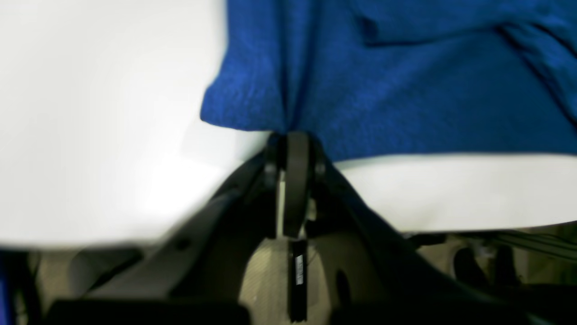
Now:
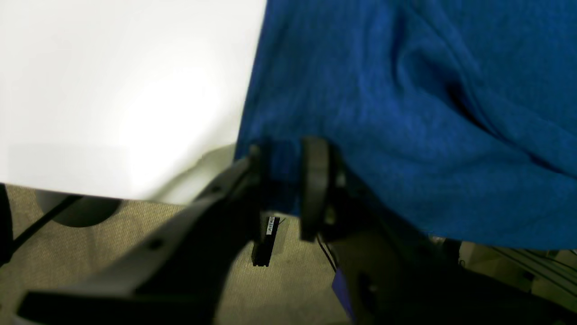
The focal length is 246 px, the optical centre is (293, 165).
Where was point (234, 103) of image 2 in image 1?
[222, 141]
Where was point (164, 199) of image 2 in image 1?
hidden
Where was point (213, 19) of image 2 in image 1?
[194, 78]
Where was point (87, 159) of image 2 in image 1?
[101, 211]
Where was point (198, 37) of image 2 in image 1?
[184, 94]
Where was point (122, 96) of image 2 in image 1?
[127, 152]
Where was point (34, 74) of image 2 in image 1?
[56, 147]
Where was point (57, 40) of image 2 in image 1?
[74, 118]
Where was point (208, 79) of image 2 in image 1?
[197, 125]
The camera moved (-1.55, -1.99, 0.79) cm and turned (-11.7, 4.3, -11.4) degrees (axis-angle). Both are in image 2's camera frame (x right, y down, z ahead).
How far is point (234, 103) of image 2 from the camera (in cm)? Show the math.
Same point in image 1: (222, 141)
Lens distortion: small
Corrected for the turn = (222, 141) rotated by (11.7, -4.3, 11.4) degrees = (209, 71)
Disparity in y = 71 - 103 = -32 px
Pixels from centre = 71 - 165 = -94 px
Depth = (focal length * move down - pixels from centre * move ahead) / disparity = (246 * (-1.99) - (-94) * 0.79) / (-32) = (-489.54 - (-74.26)) / (-32) = -415.28 / (-32) = 13.0 cm
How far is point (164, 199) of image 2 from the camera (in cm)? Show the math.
Same point in image 1: hidden, so can't triangulate
Depth by eye ~ 13.0 cm
